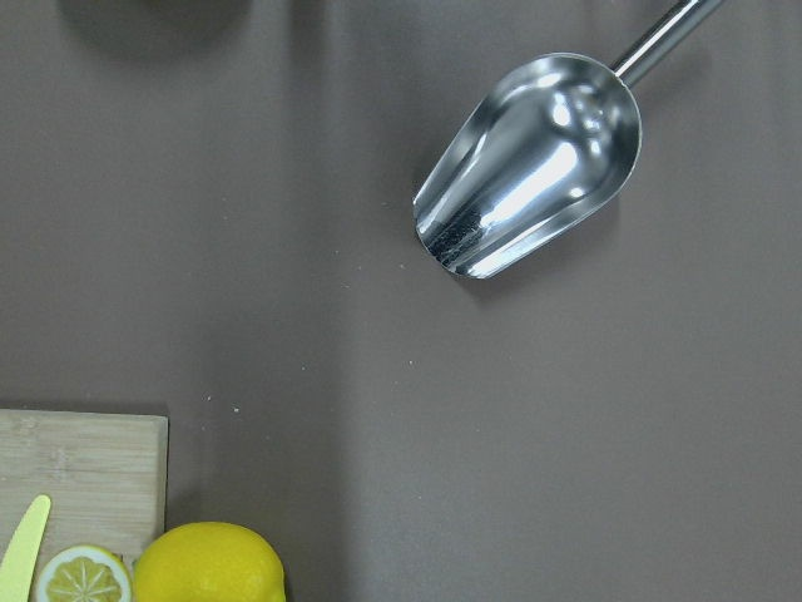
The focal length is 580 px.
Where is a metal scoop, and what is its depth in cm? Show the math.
Pixel: (531, 162)
Edges: (517, 69), (627, 179)
Size in the image = √((627 − 517)² + (179 − 69)²) = 156 px
True size ≈ 9.3 cm
Depth = focal length × true size ÷ size in the image = 580 × 9.3 ÷ 156 = 34.6 cm
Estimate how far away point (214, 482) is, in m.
0.379
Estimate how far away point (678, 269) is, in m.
0.377
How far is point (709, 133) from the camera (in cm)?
38.0
